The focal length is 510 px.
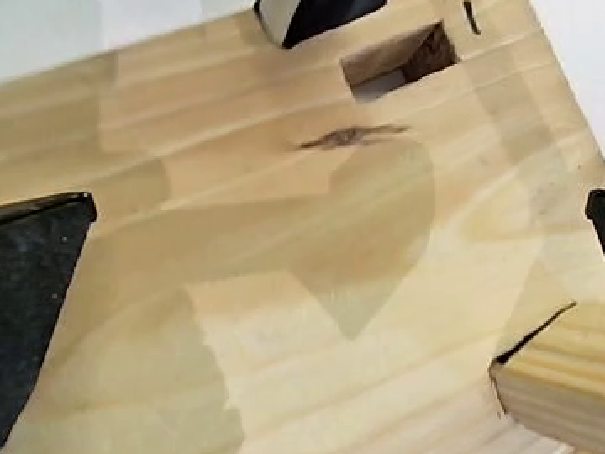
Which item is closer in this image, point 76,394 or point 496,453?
point 76,394

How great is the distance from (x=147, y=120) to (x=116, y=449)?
7.3 centimetres

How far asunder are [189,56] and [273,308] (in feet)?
0.215

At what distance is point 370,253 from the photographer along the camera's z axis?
13.4 cm

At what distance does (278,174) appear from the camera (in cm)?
11.5

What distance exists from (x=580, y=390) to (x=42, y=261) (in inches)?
4.16

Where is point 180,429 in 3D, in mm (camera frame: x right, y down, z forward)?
(-27, 45, 121)

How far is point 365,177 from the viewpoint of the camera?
0.439 ft

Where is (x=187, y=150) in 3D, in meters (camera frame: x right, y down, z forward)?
(-0.027, -0.018, 0.121)

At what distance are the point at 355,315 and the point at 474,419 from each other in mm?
43

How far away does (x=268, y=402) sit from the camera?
126 millimetres

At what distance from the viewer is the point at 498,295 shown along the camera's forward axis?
0.459 feet

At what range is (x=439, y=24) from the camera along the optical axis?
14.4 centimetres

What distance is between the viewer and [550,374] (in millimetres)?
110

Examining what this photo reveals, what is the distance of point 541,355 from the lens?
0.384 feet

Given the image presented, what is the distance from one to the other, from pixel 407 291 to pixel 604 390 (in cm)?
4.9

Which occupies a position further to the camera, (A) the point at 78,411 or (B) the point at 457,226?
(B) the point at 457,226

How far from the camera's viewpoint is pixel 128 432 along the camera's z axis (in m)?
0.114

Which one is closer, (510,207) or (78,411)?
(78,411)

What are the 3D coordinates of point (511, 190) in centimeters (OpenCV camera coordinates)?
(6.1, -1.1, 14.6)
